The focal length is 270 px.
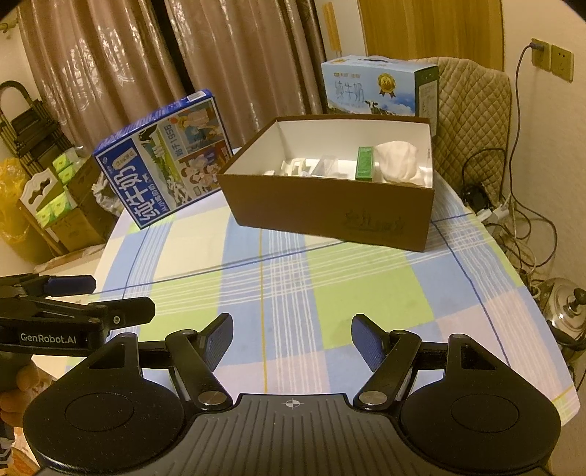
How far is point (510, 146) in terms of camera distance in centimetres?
68.3

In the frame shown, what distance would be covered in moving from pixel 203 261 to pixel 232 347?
0.187m

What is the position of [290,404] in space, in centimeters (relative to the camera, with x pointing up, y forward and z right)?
(-3.4, 5.6, 0.0)

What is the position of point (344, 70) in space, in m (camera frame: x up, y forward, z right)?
(0.445, 0.551, 0.125)

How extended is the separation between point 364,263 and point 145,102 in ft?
5.542

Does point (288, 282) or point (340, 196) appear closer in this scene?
point (340, 196)

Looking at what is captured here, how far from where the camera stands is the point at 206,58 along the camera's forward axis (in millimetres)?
1214

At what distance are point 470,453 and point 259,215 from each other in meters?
0.462

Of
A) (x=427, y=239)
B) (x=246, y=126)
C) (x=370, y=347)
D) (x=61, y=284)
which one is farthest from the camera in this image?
(x=246, y=126)

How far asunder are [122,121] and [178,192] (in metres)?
1.387

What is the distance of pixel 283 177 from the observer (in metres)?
0.384

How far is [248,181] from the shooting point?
418mm

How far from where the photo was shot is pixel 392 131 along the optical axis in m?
0.489

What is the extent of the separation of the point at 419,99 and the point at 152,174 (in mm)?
597

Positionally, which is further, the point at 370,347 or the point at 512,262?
the point at 512,262

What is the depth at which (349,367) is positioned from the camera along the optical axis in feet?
0.982

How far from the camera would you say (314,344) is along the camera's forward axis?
1.088 ft

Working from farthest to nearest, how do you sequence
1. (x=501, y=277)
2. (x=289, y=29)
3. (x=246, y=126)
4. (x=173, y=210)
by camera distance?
(x=246, y=126)
(x=289, y=29)
(x=173, y=210)
(x=501, y=277)

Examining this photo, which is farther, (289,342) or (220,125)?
(220,125)

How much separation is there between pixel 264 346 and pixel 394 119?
47.2 centimetres

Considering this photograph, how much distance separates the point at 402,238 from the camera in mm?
384

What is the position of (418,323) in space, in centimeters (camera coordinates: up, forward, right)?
(-8.9, 31.5, 16.0)

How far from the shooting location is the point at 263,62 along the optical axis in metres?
1.299
